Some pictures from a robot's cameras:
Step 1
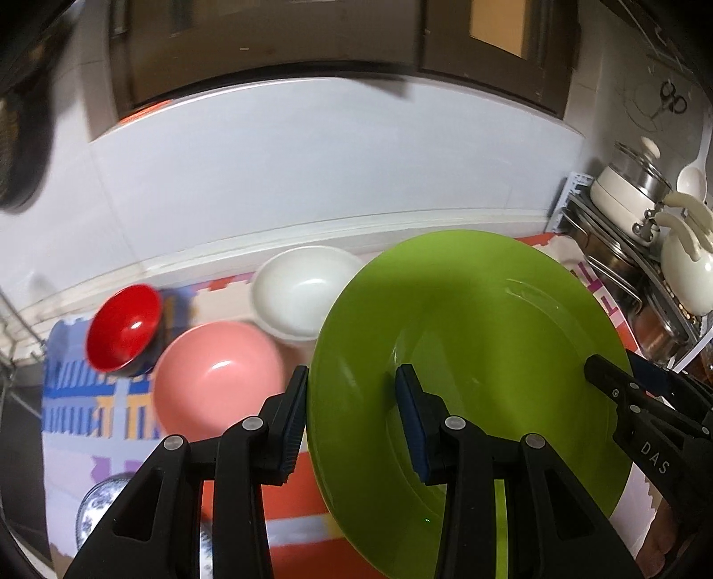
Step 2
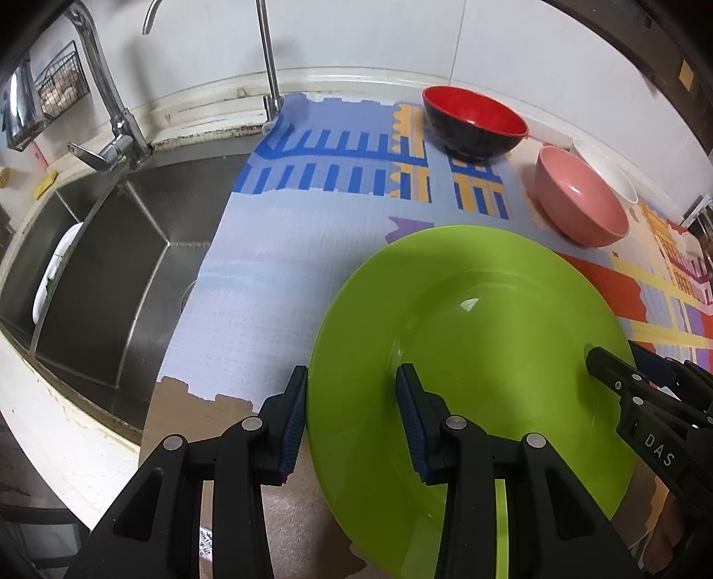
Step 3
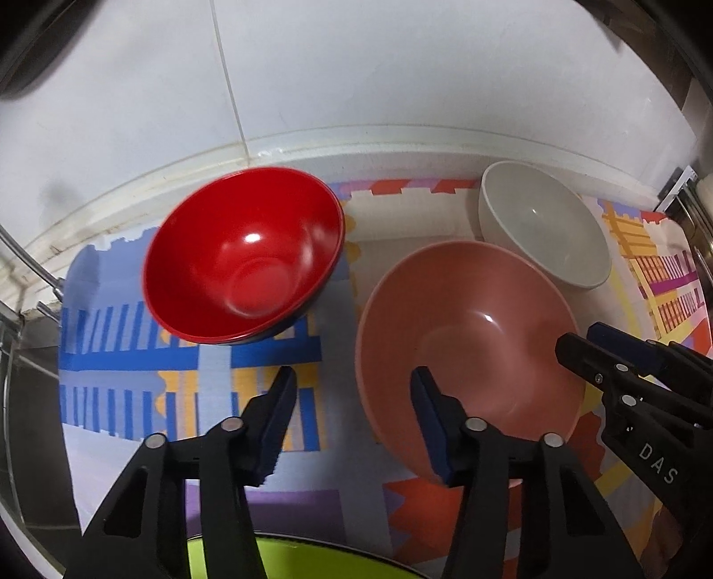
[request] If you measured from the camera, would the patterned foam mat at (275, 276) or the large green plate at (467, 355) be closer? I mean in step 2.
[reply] The large green plate is nearer the lens.
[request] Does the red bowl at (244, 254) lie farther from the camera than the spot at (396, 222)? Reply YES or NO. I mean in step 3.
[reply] NO.
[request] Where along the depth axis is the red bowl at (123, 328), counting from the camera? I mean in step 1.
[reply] Close to 9.6 in.
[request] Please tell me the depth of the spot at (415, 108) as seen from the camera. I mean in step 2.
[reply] The depth is 11.2 in.
